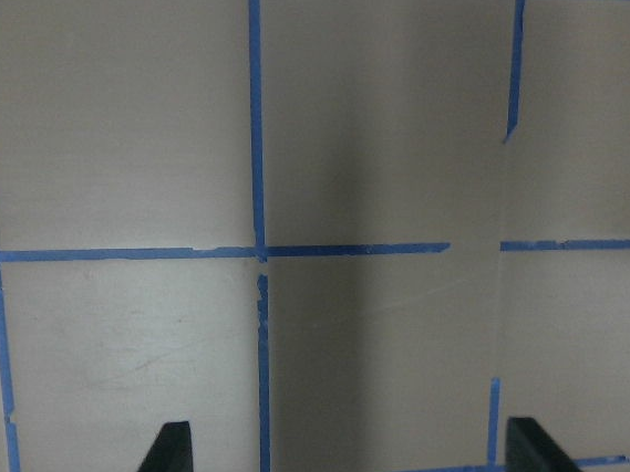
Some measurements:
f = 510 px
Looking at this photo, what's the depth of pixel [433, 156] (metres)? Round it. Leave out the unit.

0.49

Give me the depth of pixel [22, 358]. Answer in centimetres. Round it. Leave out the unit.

47

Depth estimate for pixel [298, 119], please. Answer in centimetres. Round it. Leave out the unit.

47

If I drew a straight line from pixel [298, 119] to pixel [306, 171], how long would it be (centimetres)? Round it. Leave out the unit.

5

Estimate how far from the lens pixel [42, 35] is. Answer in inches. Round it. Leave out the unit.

17

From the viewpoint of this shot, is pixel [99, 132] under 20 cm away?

no

